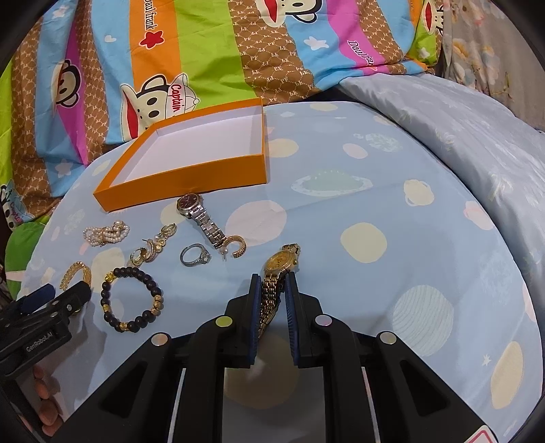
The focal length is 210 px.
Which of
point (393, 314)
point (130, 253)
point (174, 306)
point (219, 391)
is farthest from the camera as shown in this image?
point (130, 253)

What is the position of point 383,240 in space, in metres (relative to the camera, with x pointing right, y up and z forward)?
(0.081, -0.008, 0.141)

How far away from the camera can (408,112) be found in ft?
0.766

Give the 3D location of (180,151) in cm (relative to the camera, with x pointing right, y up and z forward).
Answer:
(-13.6, 11.3, 27.1)

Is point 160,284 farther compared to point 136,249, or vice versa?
point 136,249

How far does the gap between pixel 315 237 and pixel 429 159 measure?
0.648 feet

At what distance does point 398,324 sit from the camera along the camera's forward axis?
10.1 cm

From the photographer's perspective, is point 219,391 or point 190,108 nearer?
point 219,391

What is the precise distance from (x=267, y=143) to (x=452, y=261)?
0.753 ft

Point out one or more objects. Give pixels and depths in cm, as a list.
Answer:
- orange box [190,177]: 18.5 cm
- gold watch [277,272]: 12.4 cm

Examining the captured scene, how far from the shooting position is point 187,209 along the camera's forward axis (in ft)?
0.578

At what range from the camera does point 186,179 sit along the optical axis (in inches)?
7.33

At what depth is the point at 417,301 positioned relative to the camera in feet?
0.351

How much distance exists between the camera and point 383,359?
5.2cm

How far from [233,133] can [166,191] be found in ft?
0.471

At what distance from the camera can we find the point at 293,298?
86 mm

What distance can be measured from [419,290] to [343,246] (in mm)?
63

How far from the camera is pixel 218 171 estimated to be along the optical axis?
0.184 metres
